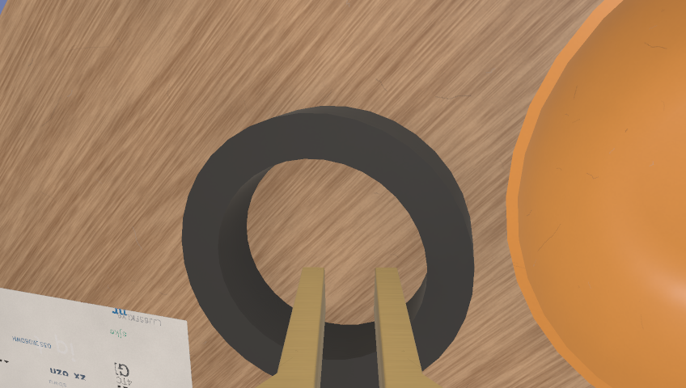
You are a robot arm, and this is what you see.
1. you're the gripper. is the roll of tape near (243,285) less than 0.09 metres from your fingertips? Write 1 for yes and 0 for no.
1
2. Tell me the sideways distance I'd have to cover to line up with pixel (223,2). [meters]
left by 0.046 metres
3. Is pixel (488,110) positioned less than 0.13 metres from the arm's fingertips? Write 1 for yes and 0 for no.
1
4. On which side, left or right, of the fingers is pixel (624,107)?
right
5. Along the approach direction, how far must the gripper still advance to reach pixel (624,107), in meters?
approximately 0.020 metres
6. Measured only along the gripper's pointing direction, how far away from the fingertips is pixel (223,2), in meters?
approximately 0.062 metres
